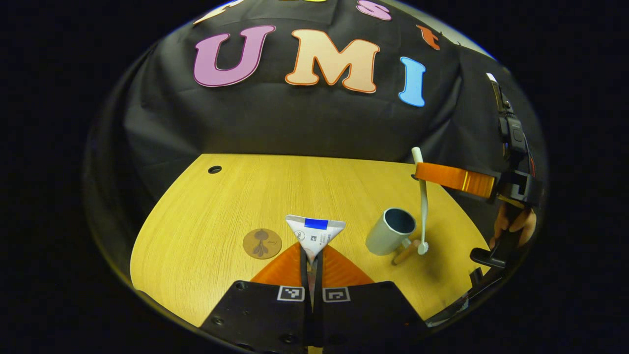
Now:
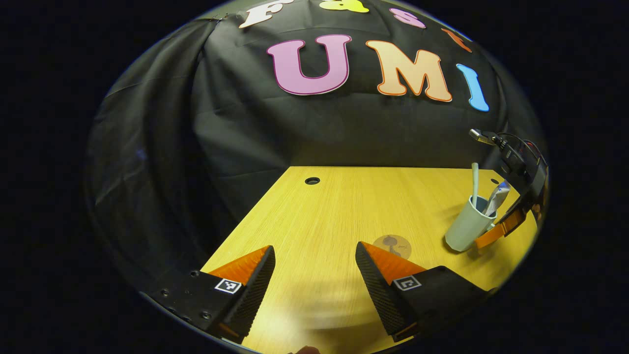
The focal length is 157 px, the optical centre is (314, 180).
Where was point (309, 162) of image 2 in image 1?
[220, 150]
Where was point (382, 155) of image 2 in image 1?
[286, 144]
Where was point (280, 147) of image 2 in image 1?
[193, 137]
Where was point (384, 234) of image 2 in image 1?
[258, 228]
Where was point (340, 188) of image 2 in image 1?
[236, 177]
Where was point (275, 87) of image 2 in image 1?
[191, 80]
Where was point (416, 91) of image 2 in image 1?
[331, 81]
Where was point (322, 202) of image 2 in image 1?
[215, 191]
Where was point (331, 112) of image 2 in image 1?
[237, 102]
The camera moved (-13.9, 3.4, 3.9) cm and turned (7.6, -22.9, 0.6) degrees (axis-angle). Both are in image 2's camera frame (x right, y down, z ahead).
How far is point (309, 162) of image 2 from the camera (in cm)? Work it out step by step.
Same point in image 1: (220, 150)
Lens distortion: too large to triangulate
Depth by eye ≈ 66.2 cm
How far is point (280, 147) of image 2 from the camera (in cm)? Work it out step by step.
Same point in image 1: (193, 137)
Lens distortion: too large to triangulate
Depth by eye ≈ 63.2 cm
